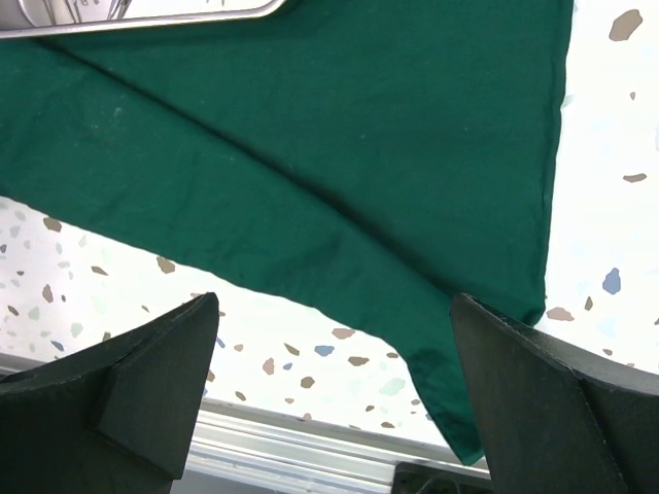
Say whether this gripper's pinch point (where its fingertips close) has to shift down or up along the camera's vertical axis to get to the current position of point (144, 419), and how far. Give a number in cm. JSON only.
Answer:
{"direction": "down", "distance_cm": 2.1}

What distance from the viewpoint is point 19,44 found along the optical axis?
30.5 centimetres

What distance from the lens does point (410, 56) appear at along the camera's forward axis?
0.269 metres

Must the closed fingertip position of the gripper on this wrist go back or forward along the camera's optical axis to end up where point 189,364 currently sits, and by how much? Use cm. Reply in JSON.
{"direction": "back", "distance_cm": 2.9}

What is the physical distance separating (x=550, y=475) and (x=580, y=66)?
26.4cm

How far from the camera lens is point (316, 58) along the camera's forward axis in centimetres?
28.0

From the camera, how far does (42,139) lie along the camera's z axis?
340mm

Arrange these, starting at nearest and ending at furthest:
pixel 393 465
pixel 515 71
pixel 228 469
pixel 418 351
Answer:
1. pixel 515 71
2. pixel 418 351
3. pixel 393 465
4. pixel 228 469

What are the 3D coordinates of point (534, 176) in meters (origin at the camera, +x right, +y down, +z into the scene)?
(0.138, -0.054, 0.281)

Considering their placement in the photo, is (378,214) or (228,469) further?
(228,469)

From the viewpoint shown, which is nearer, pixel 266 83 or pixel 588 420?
pixel 588 420

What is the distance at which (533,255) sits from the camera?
0.299m

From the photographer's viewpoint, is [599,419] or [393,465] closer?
[599,419]

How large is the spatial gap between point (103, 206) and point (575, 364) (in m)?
0.376

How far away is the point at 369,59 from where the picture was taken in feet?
0.900

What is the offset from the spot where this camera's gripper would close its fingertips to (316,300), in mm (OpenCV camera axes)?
(-17, 22, 196)

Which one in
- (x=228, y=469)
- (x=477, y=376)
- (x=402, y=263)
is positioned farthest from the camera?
(x=228, y=469)

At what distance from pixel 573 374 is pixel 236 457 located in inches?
17.53

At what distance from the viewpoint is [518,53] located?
257mm

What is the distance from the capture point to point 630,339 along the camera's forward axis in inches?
12.38

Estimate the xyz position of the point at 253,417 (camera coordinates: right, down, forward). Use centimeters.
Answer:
(-8.6, 16.9, 41.5)

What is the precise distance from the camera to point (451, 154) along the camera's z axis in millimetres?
287

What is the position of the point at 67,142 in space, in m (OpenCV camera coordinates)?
(-0.227, -0.093, 0.336)

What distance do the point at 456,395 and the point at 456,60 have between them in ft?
0.795

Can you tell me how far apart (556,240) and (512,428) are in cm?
23.9

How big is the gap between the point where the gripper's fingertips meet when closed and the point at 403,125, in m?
0.180

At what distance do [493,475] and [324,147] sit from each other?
243 mm
